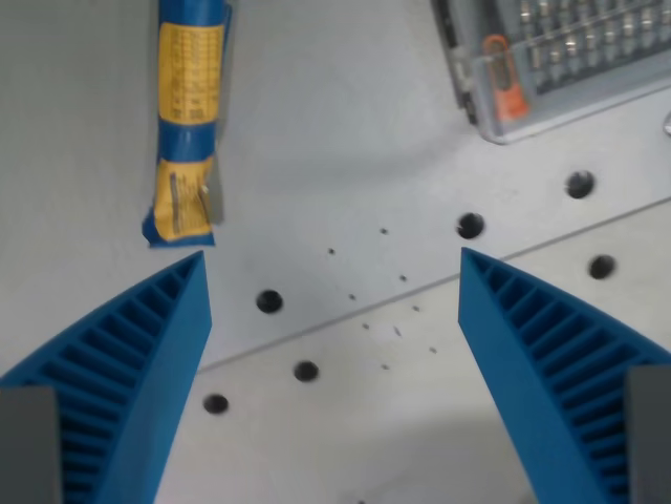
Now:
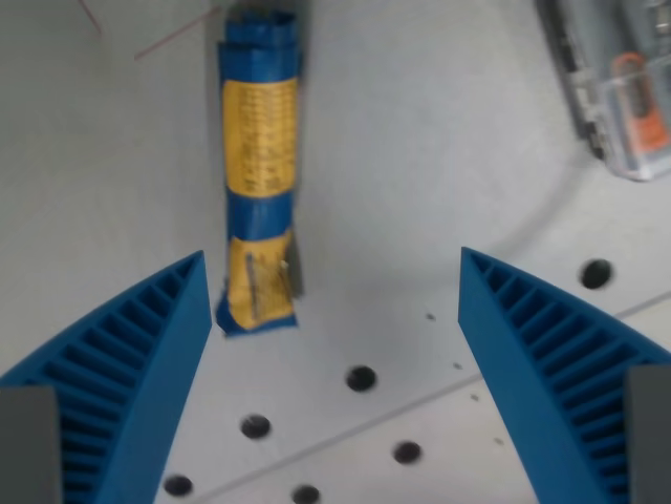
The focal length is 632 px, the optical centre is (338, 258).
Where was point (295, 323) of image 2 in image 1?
[212, 243]
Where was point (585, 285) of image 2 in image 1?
[462, 235]
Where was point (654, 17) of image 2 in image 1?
[519, 7]
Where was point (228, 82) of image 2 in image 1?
[164, 23]
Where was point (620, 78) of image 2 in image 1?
[488, 55]
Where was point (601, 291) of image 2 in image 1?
[475, 240]
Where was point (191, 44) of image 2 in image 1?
out of view
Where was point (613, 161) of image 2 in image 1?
[483, 126]
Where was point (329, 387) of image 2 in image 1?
[241, 307]
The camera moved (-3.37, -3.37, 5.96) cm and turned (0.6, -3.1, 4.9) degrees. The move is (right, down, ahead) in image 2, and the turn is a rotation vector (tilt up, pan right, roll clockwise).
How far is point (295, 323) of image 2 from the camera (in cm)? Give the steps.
In image 1: (212, 243)
Lens distortion: small
With the camera's turn undone = (212, 243) rotated by (-0.6, 3.1, -4.9) degrees = (247, 259)
Shift in y = 259 − 323 = -64 px
Pixels from centre = 259 − 258 = 1 px
Depth = (focal length × move down − pixels from centre × move ahead) / shift = (632 × (-3.37) − 1 × 5.96) / (-64) = (-2129.84 − 5.96) / (-64) = -2135.8 / (-64) = 33.4 cm
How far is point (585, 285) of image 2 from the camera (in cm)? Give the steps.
In image 1: (462, 235)
Lens distortion: small
With the camera's turn undone = (462, 235) rotated by (-0.6, 3.1, -4.9) degrees = (496, 229)
Shift in x = 496 − 585 = -89 px
Pixels from centre = 496 − 338 = 158 px
Depth = (focal length × move right − pixels from centre × move ahead) / shift = (632 × (-3.37) − 158 × 5.96) / (-89) = (-2129.84 − 941.68) / (-89) = -3071.52 / (-89) = 34.5 cm
